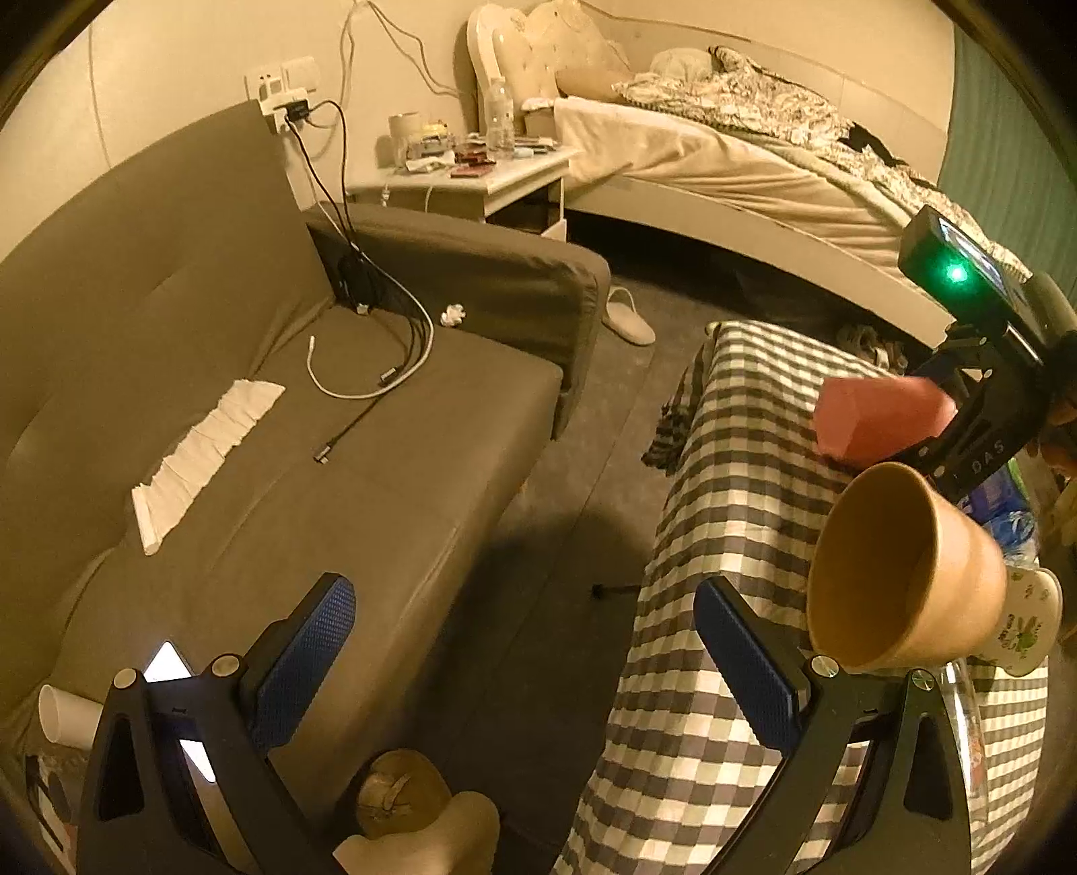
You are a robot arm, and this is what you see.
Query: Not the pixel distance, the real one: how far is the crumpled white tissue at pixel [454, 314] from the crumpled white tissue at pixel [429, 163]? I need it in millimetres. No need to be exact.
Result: 418
